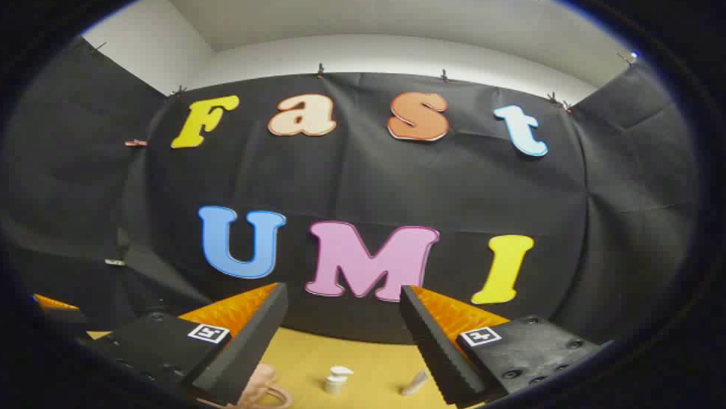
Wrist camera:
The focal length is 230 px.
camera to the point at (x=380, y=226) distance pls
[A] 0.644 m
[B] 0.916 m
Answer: [A]
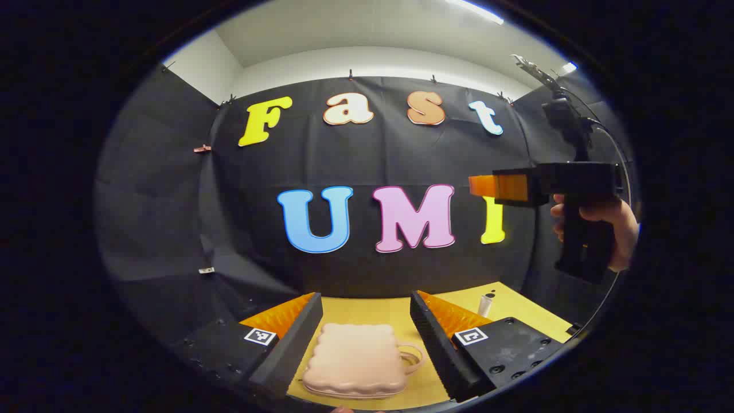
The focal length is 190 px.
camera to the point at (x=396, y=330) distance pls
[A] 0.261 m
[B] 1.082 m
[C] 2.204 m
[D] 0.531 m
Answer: [D]
